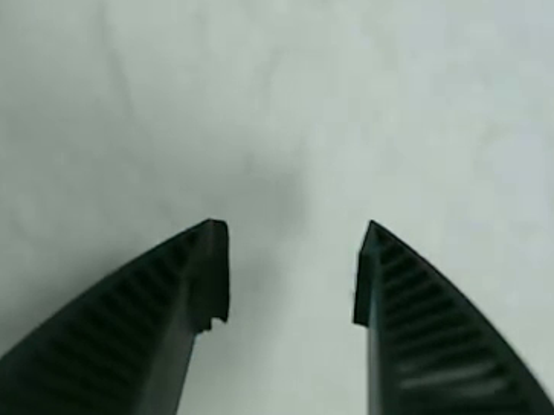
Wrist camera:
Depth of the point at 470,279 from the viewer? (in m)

0.153 m

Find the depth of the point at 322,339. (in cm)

14.7 cm

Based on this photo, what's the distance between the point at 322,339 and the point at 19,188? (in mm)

69 mm

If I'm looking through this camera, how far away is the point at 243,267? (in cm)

14.3 cm

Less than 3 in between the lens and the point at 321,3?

No

